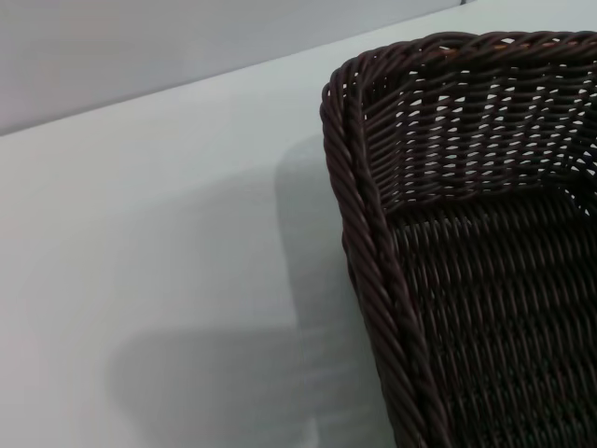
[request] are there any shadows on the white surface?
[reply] yes, there are soft grey shadows on it.
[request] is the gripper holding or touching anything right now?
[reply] no gripper is visible in this shot, and nothing can be seen being held.
[request] Distance from camera to the table at pixel 169,234: does it exceed 18 cm?
[reply] yep
[request] please estimate depth for the point at 207,87
[reply] 43.5 cm
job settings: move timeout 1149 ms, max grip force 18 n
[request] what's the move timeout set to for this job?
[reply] 1149 ms
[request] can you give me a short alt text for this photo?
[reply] a dark brown woven container sits on a plain white surface, seen from above.
[request] How far is it from the table at pixel 169,234 over to the point at 207,87?
[reply] 12.6 cm
